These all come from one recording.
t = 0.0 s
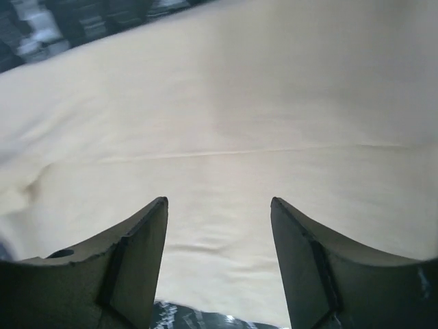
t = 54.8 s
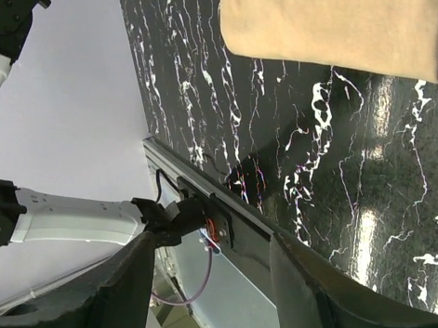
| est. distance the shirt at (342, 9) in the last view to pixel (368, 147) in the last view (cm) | 11 |
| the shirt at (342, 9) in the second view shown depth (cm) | 27 |
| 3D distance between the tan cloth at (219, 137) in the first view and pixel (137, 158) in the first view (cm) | 10 |
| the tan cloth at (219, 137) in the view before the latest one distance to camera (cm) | 23 |
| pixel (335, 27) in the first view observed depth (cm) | 17 |
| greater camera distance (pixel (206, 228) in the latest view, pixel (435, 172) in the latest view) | pixel (206, 228) in the latest view |
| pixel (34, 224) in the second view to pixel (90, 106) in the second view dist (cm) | 41 |
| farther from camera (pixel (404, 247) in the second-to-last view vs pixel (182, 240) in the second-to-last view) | pixel (182, 240) in the second-to-last view |
